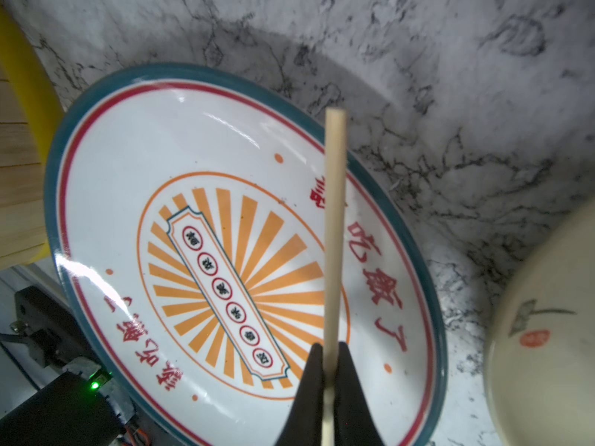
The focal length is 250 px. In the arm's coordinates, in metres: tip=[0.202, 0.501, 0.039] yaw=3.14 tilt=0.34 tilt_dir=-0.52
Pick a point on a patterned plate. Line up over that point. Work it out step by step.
Patterned plate: at (137, 174)
Spot straight below the gripper: (342, 329)
Gap right in the image ≈ -0.098 m
Gap up in the image ≈ 0.059 m
Image right, in the arm's axes = (cos(yaw), sin(yaw)) = (cos(3.14), sin(3.14)) = (-1.000, 0.002)
Image up, in the arm's axes = (-sin(yaw), cos(yaw)) = (-0.002, -1.000)
Move = gap right × image right + gap up × image up = -0.098 × (-1.000, 0.002) + 0.059 × (-0.002, -1.000) = (0.098, -0.059) m
Goal = tip + move = (0.202, 0.501) + (0.098, -0.059) = (0.300, 0.442) m
Length of the move = √(0.098² + (-0.059)²) = 0.114 m
Already lined up (within 0.02 m)? 0.114 ≥ 0.02, so no
